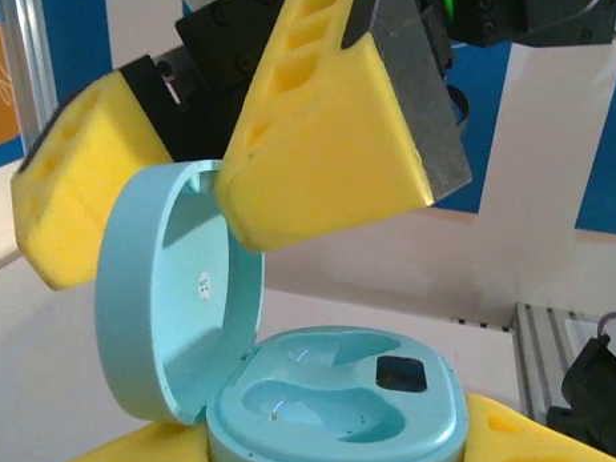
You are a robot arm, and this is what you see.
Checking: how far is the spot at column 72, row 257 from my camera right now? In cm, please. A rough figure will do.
13 centimeters

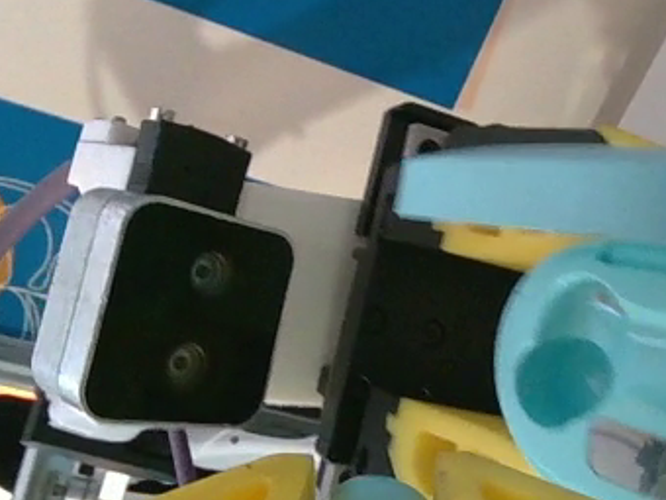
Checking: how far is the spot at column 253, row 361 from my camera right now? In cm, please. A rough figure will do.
16 centimeters

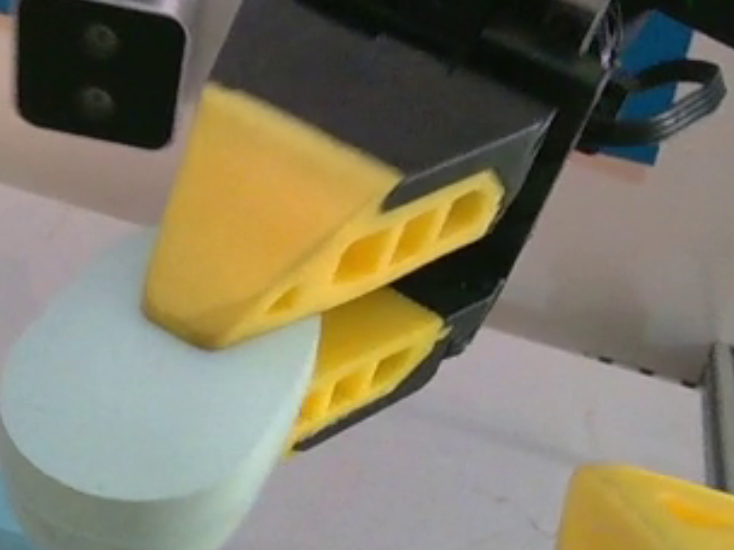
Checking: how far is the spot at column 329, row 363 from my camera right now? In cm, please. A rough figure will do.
18 centimeters

